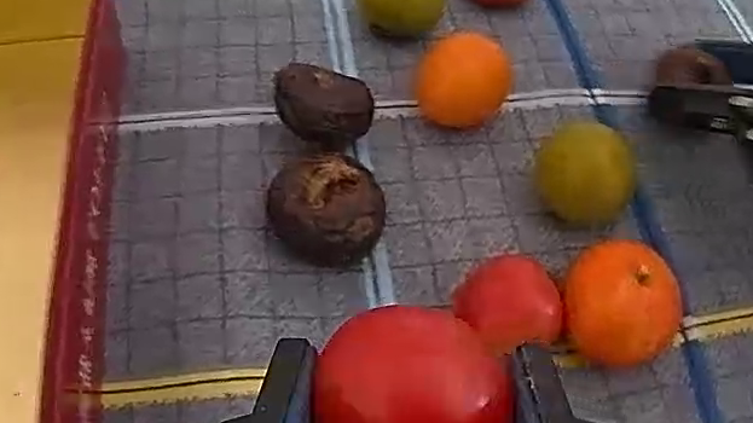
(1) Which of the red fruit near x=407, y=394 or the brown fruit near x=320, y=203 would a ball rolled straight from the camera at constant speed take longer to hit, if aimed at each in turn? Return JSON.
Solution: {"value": "the brown fruit"}
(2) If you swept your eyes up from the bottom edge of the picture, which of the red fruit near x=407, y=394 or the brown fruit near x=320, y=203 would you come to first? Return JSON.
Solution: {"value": "the red fruit"}
